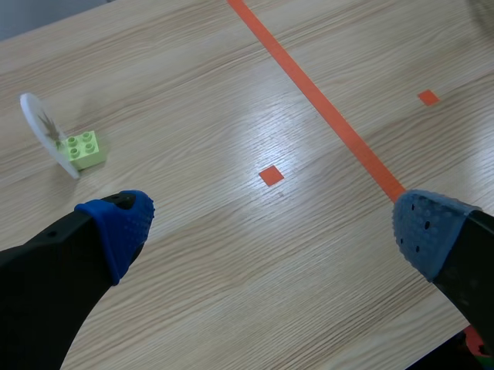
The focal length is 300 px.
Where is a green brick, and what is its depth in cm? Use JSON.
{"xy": [81, 148], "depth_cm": 33.3}
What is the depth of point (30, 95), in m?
0.286
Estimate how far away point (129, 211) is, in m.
0.095
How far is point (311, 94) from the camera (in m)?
0.366
